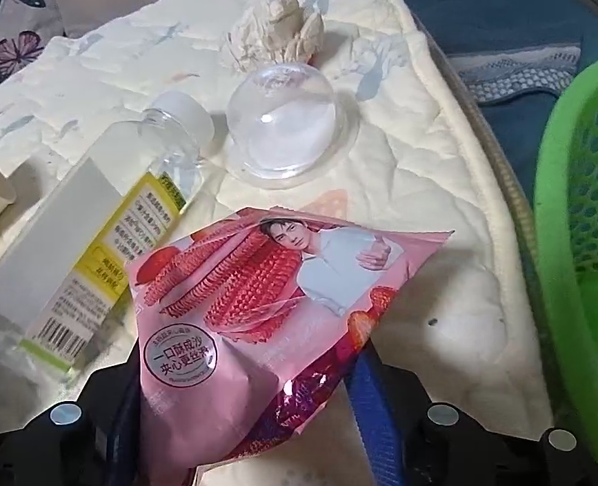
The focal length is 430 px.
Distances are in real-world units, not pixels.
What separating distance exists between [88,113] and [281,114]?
20.7 cm

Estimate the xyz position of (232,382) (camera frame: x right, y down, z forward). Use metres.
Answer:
(-0.015, 0.032, 0.094)

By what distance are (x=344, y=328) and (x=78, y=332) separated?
5.06 inches

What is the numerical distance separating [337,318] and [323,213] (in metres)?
0.086

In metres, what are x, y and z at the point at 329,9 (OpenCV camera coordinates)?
(0.027, -0.180, 0.295)

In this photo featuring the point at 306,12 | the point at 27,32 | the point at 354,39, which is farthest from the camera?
the point at 27,32

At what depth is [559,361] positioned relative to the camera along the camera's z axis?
12.3 cm

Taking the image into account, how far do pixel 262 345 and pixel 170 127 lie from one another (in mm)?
151

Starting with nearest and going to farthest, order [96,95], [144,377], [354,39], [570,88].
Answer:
[144,377]
[570,88]
[354,39]
[96,95]

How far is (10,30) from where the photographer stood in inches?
35.82

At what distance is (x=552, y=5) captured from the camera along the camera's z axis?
2.360 feet

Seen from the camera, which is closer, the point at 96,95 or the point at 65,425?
the point at 65,425

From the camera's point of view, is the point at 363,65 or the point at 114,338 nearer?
the point at 114,338

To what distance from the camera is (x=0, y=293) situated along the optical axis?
16.1 centimetres

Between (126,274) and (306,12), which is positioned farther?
(306,12)

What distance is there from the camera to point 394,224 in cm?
17.3

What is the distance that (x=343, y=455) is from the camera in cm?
12.9

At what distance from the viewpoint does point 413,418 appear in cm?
8.0

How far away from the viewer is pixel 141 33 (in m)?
0.387

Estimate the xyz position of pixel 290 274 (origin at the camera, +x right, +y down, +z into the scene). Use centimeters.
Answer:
(-0.2, 0.8, 11.4)

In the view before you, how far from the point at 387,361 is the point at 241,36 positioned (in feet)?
0.636

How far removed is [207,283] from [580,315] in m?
0.126

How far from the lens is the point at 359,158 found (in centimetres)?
19.9
